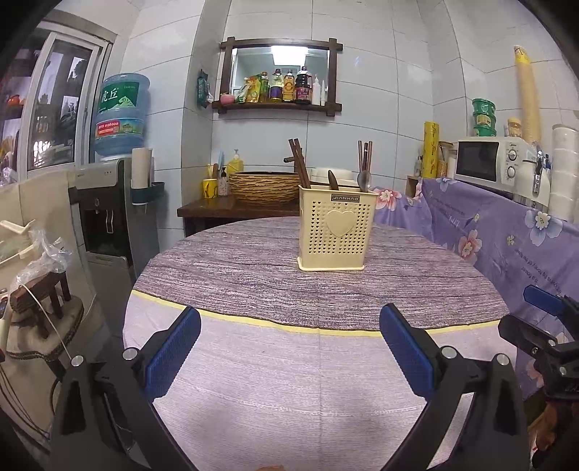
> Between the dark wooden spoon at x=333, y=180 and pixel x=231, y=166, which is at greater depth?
Pixel x=231, y=166
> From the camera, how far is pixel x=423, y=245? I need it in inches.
22.2 inches
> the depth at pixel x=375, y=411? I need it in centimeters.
15.1 centimeters
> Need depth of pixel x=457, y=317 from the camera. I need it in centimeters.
26.9 centimeters
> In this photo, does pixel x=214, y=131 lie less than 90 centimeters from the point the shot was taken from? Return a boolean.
False
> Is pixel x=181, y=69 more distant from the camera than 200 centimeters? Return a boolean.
False
